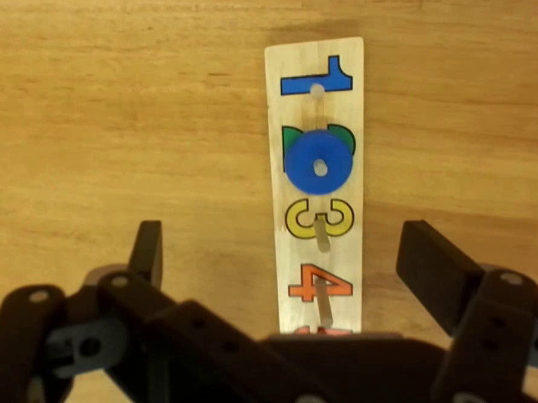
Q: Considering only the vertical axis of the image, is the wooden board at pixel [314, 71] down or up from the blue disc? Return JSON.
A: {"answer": "up"}
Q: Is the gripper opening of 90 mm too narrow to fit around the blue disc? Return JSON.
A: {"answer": false}
